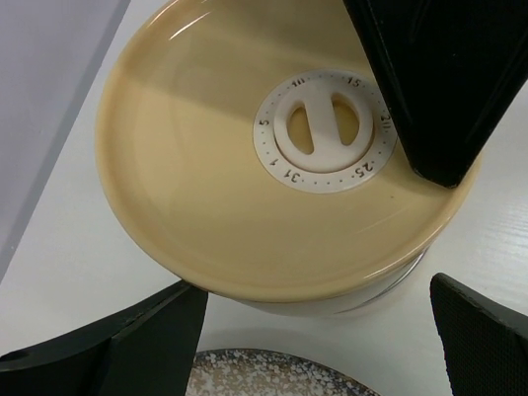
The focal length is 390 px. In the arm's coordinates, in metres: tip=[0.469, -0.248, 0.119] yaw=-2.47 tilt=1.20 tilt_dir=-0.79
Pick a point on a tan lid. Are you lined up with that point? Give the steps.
Tan lid: pixel (219, 186)
Going straight down, the gripper lands at: (315, 285)
Gap right in the picture ~ -0.013 m
Gap up in the picture ~ 0.021 m
Picture right, in the arm's axes = (cos(yaw), sin(yaw)) = (cos(-2.47), sin(-2.47)) = (-0.783, -0.622)
Picture up, in the arm's axes = (-sin(yaw), cos(yaw)) = (0.622, -0.783)
Move = gap right * picture right + gap up * picture up = -0.013 * (-0.783, -0.622) + 0.021 * (0.622, -0.783) = (0.023, -0.008) m
New position = tip + move = (0.469, -0.248) + (0.023, -0.008) = (0.492, -0.256) m
Length of the move = sqrt(0.023**2 + (-0.008)**2) = 0.024 m
Lined up (within 0.02 m)? 0.024 >= 0.02, so no
